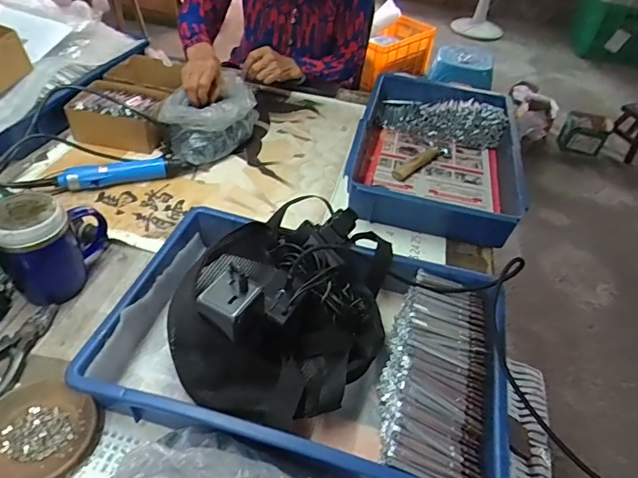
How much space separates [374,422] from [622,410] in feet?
3.640

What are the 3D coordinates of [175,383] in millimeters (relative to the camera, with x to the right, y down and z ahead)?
(-162, 164, 521)

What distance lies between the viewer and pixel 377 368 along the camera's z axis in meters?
0.551

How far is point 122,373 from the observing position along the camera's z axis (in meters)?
0.521

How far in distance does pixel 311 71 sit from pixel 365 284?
24.22 inches

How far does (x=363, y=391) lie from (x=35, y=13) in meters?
0.922

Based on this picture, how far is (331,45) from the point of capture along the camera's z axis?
3.579 ft

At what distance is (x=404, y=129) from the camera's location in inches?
37.03

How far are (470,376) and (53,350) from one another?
47.9cm

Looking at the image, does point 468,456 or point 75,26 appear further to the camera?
point 75,26

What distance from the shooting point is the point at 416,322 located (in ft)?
1.697

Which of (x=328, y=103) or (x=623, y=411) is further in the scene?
(x=623, y=411)

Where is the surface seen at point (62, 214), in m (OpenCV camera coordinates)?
(-0.304, -0.028, 0.545)

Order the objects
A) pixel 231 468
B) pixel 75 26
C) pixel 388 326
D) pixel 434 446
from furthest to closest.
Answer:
pixel 75 26 > pixel 388 326 > pixel 434 446 > pixel 231 468

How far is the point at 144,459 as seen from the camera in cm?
36.6

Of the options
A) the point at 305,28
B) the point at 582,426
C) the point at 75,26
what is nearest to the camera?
the point at 75,26

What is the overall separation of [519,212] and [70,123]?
30.49 inches

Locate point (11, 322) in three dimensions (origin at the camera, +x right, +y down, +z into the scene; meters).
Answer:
(-0.380, 0.104, 0.569)

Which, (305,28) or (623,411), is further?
(623,411)

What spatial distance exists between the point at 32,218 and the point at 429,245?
544 millimetres

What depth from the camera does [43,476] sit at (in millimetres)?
442

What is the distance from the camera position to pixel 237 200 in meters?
0.765

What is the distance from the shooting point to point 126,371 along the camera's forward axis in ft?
1.747
